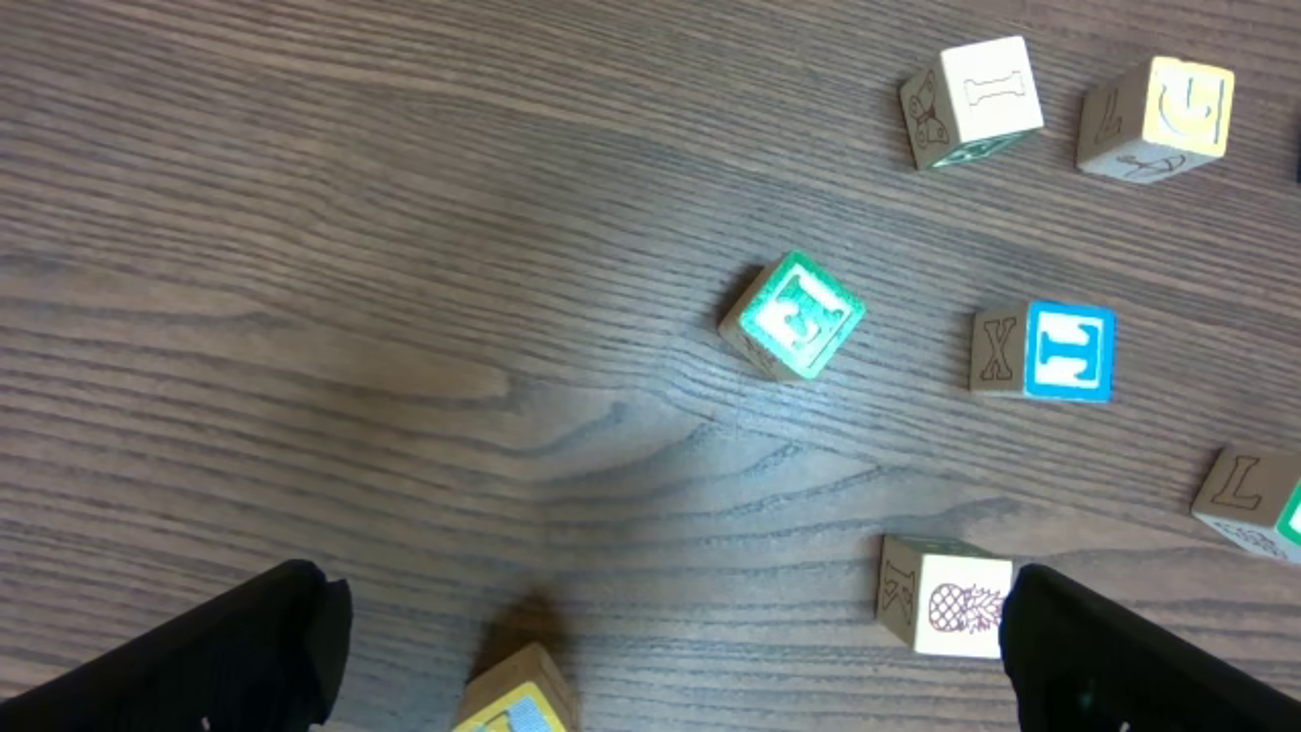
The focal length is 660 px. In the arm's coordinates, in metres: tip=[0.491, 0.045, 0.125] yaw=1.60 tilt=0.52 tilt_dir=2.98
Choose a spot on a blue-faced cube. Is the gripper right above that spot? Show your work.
Blue-faced cube: pixel (1041, 342)
Where the gripper would land: (607, 490)
Error right in the image ≈ 0.137 m
Error up in the image ≈ 0.050 m
Image right, in the arm's axes = (cos(yaw), sin(yaw)) = (cos(1.60), sin(1.60)) = (-0.029, 1.000)
Image up, in the arm's axes = (-sin(yaw), cos(yaw)) = (-1.000, -0.029)
Move = error right * image right + error up * image up = 0.137 * (-0.029, 1.000) + 0.050 * (-1.000, -0.029) = (-0.054, 0.136) m
Goal = tip + move = (0.491, 0.045) + (-0.054, 0.136) = (0.437, 0.181) m
Length of the move = sqrt((-0.054)^2 + 0.136^2) = 0.146 m
Lined up (within 0.02 m)? 0.146 >= 0.02, so no
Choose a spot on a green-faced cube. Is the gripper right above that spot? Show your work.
Green-faced cube: pixel (793, 318)
Where the gripper would land: (607, 490)
Error right in the image ≈ 0.055 m
Error up in the image ≈ 0.056 m
Image right, in the arm's axes = (cos(yaw), sin(yaw)) = (cos(1.60), sin(1.60)) = (-0.029, 1.000)
Image up, in the arm's axes = (-sin(yaw), cos(yaw)) = (-1.000, -0.029)
Move = error right * image right + error up * image up = 0.055 * (-0.029, 1.000) + 0.056 * (-1.000, -0.029) = (-0.058, 0.053) m
Goal = tip + move = (0.491, 0.045) + (-0.058, 0.053) = (0.433, 0.098) m
Length of the move = sqrt((-0.058)^2 + 0.053^2) = 0.079 m
Lined up (within 0.02 m)? 0.079 >= 0.02, so no
